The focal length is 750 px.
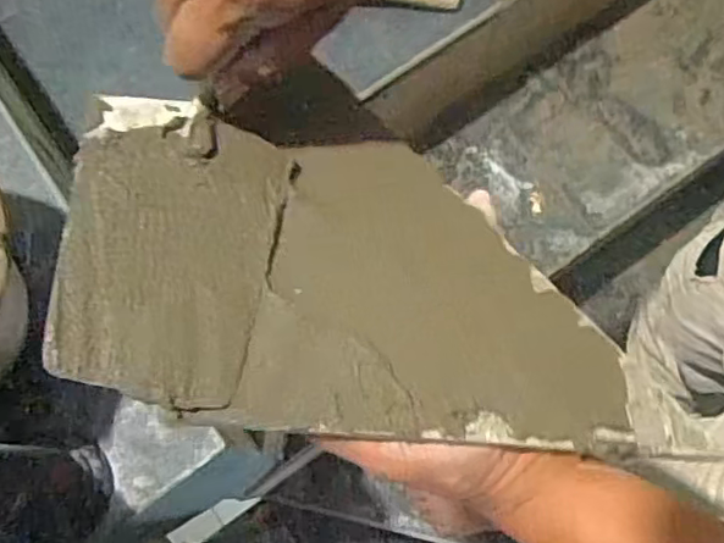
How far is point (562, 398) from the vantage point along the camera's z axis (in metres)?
0.36

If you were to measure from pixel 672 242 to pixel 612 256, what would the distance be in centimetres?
10.8

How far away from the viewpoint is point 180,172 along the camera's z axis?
1.144 ft

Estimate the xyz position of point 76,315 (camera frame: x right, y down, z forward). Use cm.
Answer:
(-11.7, 1.8, 30.7)

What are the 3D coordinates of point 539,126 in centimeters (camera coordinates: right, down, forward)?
(26.4, -21.6, 113.1)

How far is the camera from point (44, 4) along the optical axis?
95.3 cm

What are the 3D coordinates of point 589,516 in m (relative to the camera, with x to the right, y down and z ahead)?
(0.106, 0.115, 0.347)

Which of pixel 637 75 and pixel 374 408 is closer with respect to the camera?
pixel 374 408

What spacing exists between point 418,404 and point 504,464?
0.185 ft

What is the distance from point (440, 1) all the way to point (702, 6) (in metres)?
0.53

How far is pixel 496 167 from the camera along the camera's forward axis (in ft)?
3.65

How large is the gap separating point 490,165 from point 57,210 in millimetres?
660

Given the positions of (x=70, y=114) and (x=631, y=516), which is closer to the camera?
(x=631, y=516)

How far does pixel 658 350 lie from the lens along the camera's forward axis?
2.940 feet

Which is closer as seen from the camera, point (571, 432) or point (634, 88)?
point (571, 432)

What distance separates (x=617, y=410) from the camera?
0.37m

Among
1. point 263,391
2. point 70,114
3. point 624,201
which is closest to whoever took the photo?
point 263,391

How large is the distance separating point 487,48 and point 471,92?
0.07 meters

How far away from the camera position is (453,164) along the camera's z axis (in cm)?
111.6

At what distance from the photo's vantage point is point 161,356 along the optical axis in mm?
314

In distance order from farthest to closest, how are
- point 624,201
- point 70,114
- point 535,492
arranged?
point 624,201 → point 70,114 → point 535,492

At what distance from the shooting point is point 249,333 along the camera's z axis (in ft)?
1.10

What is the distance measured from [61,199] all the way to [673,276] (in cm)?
60.5
